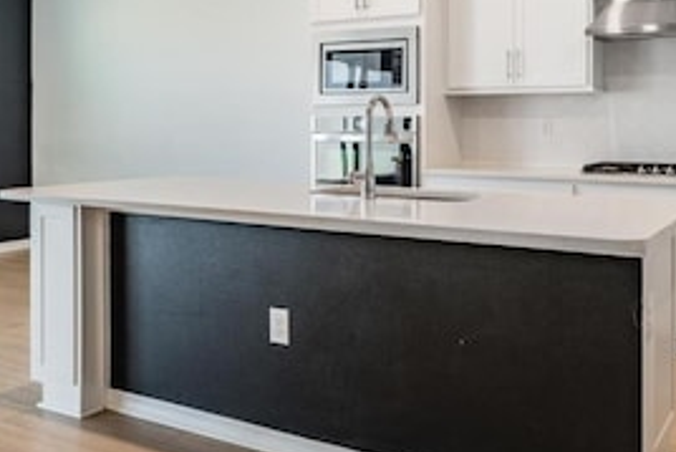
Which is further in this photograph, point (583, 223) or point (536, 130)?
point (536, 130)

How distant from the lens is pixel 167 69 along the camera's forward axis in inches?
263

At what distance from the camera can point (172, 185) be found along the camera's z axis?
12.0 feet

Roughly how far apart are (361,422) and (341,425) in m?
0.08

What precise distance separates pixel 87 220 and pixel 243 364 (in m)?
0.89

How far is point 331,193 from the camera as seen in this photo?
3397mm

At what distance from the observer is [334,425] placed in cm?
288

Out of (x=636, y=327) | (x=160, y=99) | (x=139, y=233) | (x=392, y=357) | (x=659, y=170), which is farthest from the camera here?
(x=160, y=99)

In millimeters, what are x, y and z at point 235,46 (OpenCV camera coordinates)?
(-782, -1369, 6243)

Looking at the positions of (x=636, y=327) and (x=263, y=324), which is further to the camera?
(x=263, y=324)

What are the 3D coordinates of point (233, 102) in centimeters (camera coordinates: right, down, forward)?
(-81, -95, 631)

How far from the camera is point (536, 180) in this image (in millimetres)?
4484

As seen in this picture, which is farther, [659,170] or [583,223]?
[659,170]

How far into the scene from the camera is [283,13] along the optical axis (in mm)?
5961

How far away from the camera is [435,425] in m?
2.66

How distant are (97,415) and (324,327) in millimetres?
1165

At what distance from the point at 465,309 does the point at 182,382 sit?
1244 millimetres

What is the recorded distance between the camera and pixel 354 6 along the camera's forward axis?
500 centimetres

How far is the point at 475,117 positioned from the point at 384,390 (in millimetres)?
2881

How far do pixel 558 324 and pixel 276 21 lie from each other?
13.6ft

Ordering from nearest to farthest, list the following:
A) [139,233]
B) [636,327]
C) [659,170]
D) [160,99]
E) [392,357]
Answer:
[636,327] < [392,357] < [139,233] < [659,170] < [160,99]

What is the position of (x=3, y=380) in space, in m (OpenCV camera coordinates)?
(-1.54, 0.70, 3.87)

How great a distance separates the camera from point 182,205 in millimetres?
2983
